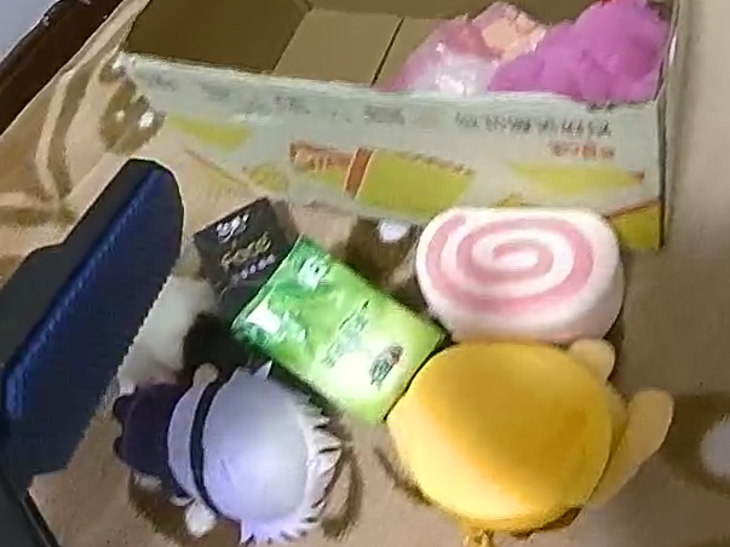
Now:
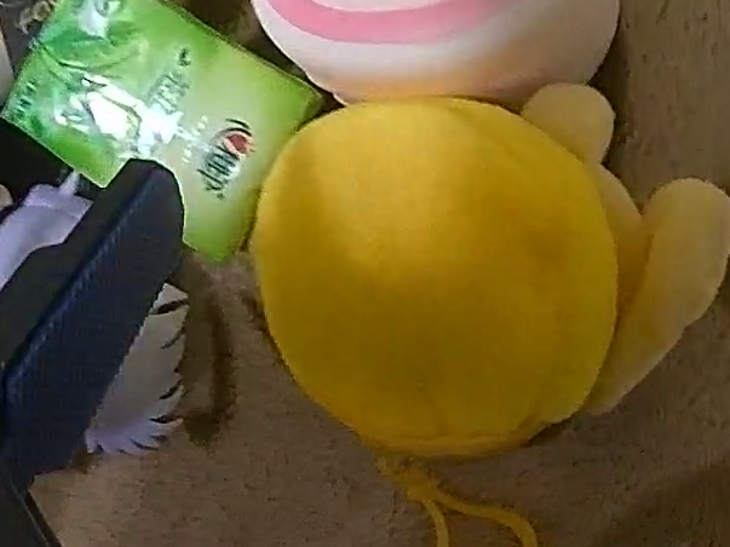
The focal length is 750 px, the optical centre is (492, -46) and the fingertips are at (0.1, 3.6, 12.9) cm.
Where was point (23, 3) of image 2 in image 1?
[224, 248]
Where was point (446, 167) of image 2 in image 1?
[518, 374]
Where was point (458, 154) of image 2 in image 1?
[526, 368]
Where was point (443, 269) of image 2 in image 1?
[518, 425]
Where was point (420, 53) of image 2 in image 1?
[515, 320]
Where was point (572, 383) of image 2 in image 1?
[582, 485]
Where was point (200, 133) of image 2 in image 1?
[370, 350]
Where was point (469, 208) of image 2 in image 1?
[529, 395]
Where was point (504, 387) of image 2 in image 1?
[542, 489]
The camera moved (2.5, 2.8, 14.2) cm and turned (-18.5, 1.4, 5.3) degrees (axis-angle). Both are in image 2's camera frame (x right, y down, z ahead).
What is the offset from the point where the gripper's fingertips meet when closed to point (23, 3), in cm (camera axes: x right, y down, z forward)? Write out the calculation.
Match in image 1: (224, 248)
Lens distortion: too large to triangulate
Estimated depth ≈ 21.5 cm
Right of the camera ≈ -15.7 cm
Down from the camera ≈ 1.6 cm
Offset = (right, down, depth) - fingertips = (-15.7, 1.6, 21.5) - (0.1, 3.6, 12.9) = (-15.8, -2.0, 8.6) cm
If I closed now, would that point be between the fingertips? no
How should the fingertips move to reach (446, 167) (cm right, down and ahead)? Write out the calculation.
Match in image 1: (518, 374)
Lens distortion: too large to triangulate
Estimated depth ≈ 13.0 cm
Right of the camera = (x - centre x) · depth / focal length = (446 - 492) · 13.0 / 750 = -0.8 cm
Down from the camera = (y - centre y) · depth / focal length = (167 - (-46)) · 13.0 / 750 = 3.7 cm
Offset = (right, down, depth) - fingertips = (-0.8, 3.7, 13.0) - (0.1, 3.6, 12.9) = (-0.9, 0.1, 0.1) cm
If I closed now, would that point be between the fingertips? yes
